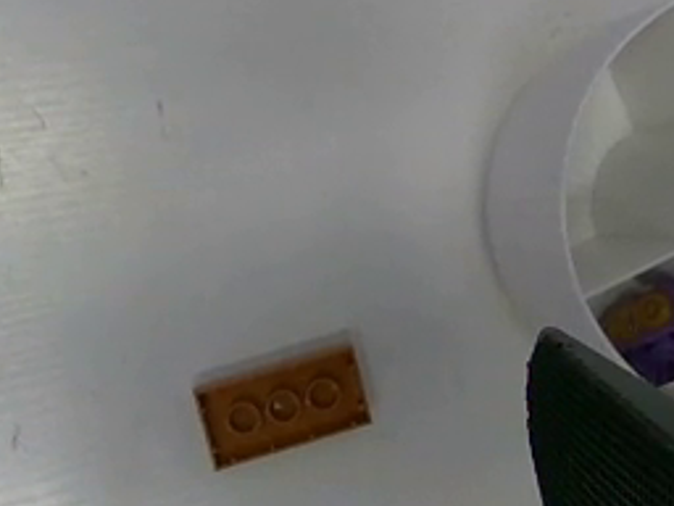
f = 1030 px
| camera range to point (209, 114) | 39.7 cm |
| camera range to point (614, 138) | 40.6 cm |
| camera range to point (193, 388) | 40.0 cm |
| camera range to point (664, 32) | 35.4 cm |
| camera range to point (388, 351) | 41.6 cm |
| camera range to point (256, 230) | 40.3 cm |
